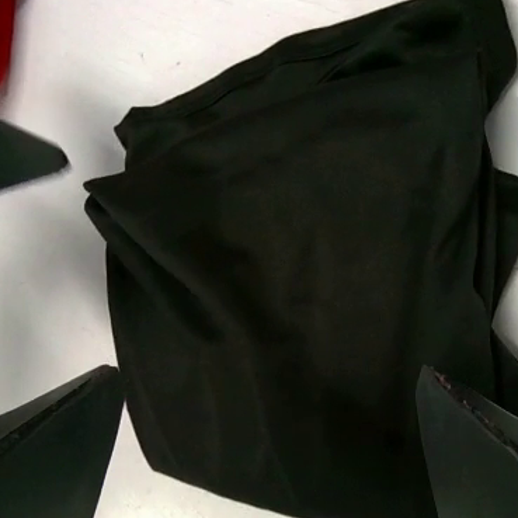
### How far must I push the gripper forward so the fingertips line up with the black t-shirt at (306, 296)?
7.3 cm from the fingertips.

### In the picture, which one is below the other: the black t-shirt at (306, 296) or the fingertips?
The fingertips appear below the black t-shirt at (306, 296) in the picture.

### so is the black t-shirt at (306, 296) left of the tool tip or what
No

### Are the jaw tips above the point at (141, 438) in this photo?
Yes.

